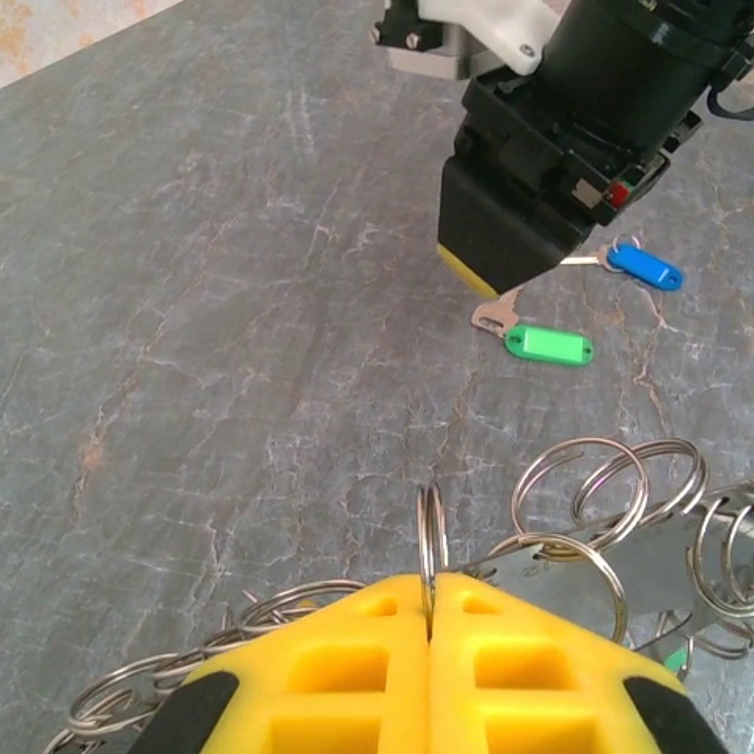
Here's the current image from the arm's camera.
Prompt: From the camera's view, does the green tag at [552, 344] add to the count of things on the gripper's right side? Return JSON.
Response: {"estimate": "yes"}

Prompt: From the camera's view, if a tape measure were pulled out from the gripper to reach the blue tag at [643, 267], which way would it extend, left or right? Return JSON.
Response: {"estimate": "right"}

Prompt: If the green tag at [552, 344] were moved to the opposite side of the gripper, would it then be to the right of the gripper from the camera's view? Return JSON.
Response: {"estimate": "no"}

